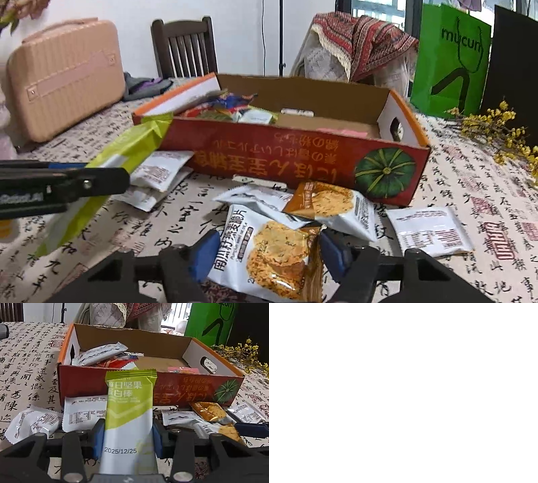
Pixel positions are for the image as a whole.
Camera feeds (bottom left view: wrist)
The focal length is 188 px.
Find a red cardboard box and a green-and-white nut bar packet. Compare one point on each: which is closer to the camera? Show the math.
Red cardboard box: at (180, 384), depth ~ 27.9 cm
Green-and-white nut bar packet: at (129, 409), depth ~ 14.6 cm
Comparison: 14.6 < 27.9
Answer: green-and-white nut bar packet
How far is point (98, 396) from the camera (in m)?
0.25
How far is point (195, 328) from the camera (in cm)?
66.5
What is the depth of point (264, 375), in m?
0.56
